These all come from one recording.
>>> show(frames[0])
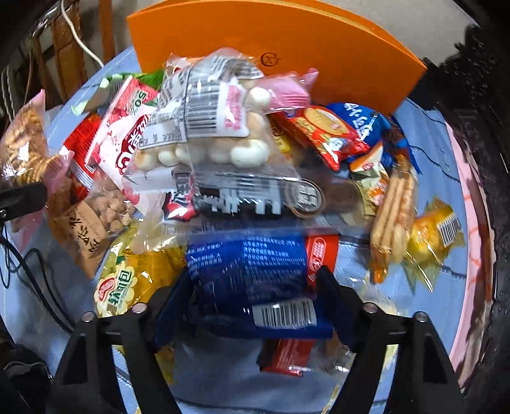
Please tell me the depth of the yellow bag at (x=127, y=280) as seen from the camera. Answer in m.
0.094

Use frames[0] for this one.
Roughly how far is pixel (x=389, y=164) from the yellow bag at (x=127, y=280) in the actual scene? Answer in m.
0.229

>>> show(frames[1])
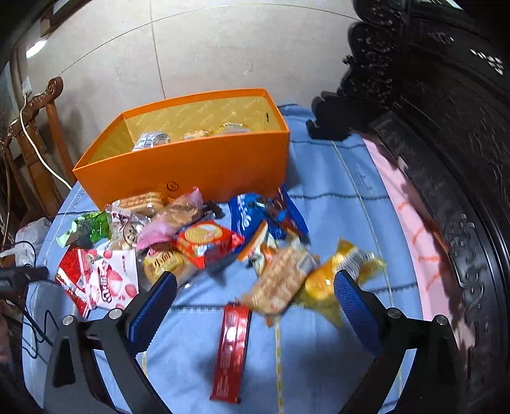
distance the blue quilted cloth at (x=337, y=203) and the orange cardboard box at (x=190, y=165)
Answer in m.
0.227

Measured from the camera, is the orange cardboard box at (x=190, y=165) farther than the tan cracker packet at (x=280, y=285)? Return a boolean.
true

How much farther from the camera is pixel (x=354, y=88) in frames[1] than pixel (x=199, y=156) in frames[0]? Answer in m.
0.245

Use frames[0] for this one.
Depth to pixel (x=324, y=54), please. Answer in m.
0.133

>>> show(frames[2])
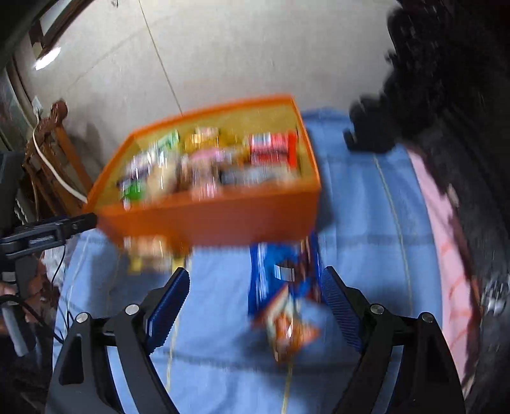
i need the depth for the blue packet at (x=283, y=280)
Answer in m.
0.190

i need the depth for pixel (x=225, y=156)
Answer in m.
0.259

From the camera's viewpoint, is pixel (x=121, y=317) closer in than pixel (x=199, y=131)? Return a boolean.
true

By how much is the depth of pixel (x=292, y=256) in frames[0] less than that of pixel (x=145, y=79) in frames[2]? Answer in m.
0.215

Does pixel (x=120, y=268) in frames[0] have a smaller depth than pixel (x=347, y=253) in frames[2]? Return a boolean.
true

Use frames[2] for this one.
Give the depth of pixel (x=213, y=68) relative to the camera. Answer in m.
0.310

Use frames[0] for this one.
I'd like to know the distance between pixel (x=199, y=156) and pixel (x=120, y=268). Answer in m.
0.087

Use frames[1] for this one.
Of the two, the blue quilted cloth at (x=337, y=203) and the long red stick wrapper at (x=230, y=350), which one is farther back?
blue quilted cloth

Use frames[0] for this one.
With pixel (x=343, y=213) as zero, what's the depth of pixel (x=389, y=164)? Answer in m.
0.027

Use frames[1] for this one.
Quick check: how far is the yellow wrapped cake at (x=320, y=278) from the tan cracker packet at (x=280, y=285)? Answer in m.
0.045

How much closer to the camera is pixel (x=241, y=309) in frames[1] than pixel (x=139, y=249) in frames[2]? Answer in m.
0.041

